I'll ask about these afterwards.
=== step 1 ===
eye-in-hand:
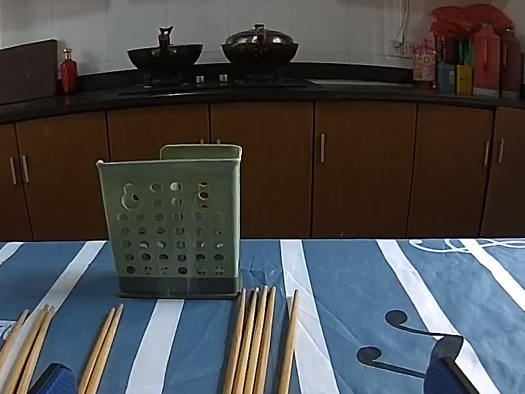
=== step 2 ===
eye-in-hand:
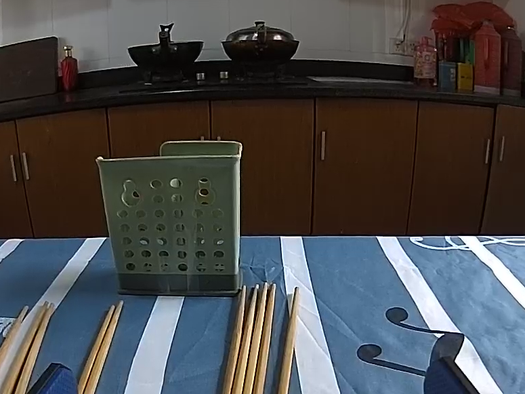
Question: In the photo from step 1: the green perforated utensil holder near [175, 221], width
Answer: 131 millimeters.

